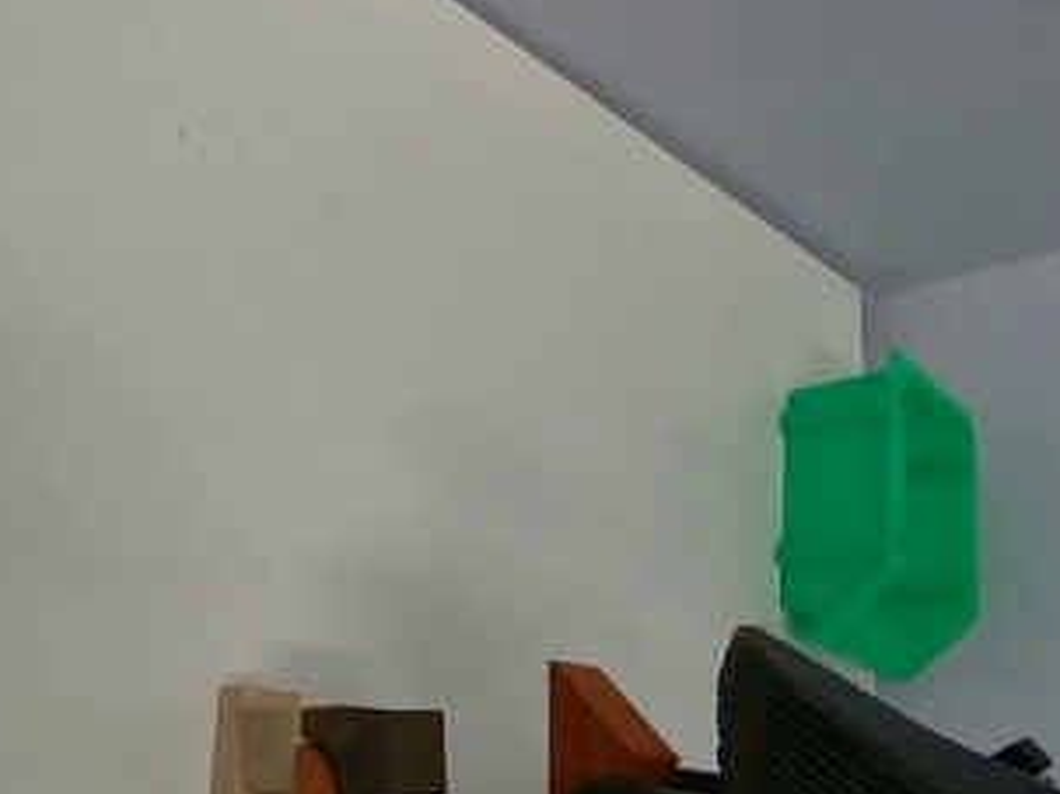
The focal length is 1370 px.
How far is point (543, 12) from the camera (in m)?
0.710
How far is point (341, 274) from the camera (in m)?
0.604
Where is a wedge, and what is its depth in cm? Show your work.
Position in the image: (596, 753)
Edge pixels: (547, 759), (676, 759)
Size in pixels = 676 - 547 = 129 px
Real size ≈ 3.9 cm
Depth = focal length × real size / size in pixels = 1370 × 3.9 / 129 = 41.4 cm
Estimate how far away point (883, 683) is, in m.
0.949
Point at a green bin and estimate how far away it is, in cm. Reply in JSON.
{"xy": [876, 515], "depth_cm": 80.8}
